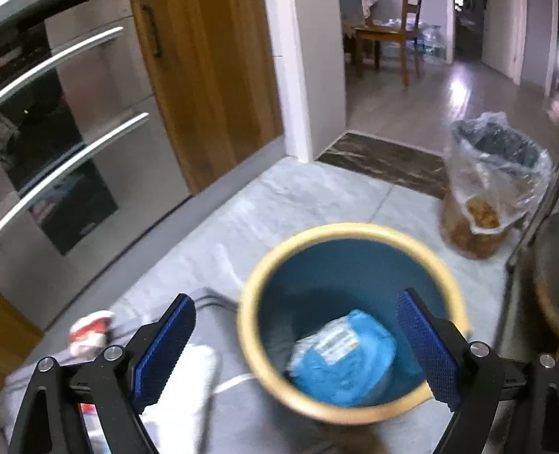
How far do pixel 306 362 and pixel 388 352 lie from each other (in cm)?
15.0

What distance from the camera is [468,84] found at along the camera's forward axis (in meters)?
1.67

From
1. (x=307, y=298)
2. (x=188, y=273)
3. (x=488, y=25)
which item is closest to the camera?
(x=307, y=298)

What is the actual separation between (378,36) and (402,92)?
0.45 meters

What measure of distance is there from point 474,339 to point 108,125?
91.4 centimetres

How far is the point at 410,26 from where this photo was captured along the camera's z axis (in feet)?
4.62

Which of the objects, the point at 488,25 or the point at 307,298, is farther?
the point at 488,25

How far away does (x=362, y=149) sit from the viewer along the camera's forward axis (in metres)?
1.01

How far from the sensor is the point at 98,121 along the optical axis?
0.46 meters

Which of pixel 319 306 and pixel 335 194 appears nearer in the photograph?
pixel 319 306

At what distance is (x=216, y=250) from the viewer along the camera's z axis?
74.7cm

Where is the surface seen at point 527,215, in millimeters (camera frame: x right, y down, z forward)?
(722, -28, 555)

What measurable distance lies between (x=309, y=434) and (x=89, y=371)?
0.930 ft

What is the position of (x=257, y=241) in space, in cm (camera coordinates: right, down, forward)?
(-6.0, 3.9, 75.0)

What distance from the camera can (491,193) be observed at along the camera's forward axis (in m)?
0.41

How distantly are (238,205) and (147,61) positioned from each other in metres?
0.52

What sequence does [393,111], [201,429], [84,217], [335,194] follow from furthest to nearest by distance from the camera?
[393,111] → [335,194] → [84,217] → [201,429]

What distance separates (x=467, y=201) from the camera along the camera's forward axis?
47.8 cm

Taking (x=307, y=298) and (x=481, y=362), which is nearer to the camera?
(x=481, y=362)

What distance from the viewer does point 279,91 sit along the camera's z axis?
0.86m

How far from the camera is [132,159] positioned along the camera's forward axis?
56.8cm

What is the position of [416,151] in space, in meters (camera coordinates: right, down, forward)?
(0.545, -0.301, 0.965)

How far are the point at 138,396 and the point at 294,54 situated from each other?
0.88 meters
